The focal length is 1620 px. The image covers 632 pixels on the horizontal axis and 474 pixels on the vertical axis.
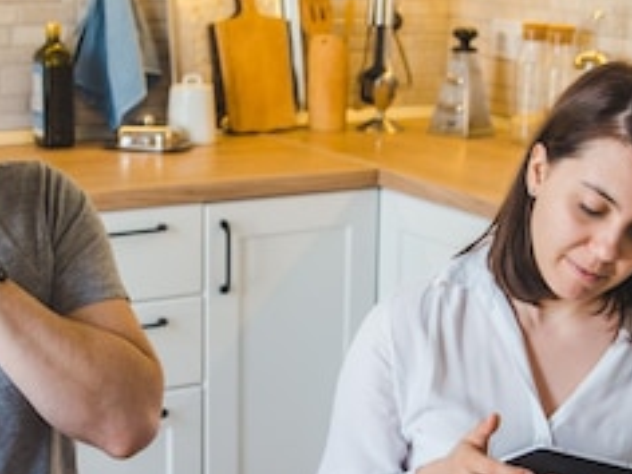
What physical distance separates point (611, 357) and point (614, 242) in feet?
0.50

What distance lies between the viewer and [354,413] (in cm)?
193

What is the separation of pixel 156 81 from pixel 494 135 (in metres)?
0.82

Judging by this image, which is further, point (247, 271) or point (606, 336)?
point (247, 271)

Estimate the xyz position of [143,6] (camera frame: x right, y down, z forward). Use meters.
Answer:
(-0.40, -0.53, 3.73)

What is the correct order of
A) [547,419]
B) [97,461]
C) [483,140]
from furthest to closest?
[483,140] → [97,461] → [547,419]

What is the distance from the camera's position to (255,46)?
3.80 metres

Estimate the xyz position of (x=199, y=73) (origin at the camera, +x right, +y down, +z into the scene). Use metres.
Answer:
(-0.27, -0.38, 3.77)

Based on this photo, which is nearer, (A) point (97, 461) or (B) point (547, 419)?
(B) point (547, 419)

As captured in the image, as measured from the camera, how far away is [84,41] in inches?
143

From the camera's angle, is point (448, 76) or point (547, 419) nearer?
point (547, 419)

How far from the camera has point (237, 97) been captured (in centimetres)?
378

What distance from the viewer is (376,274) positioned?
11.4 feet

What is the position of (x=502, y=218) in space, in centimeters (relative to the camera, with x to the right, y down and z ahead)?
(23, -2, 200)

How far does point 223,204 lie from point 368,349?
133cm

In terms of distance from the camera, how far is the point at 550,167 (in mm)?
1949

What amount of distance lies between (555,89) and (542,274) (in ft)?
6.27

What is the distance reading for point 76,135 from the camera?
3.65 meters

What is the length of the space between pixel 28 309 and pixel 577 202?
2.11 ft

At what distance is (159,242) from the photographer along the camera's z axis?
10.4 feet

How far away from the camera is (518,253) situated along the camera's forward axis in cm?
197

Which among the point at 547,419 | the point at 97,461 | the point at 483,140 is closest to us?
the point at 547,419

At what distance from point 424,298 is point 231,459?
148cm
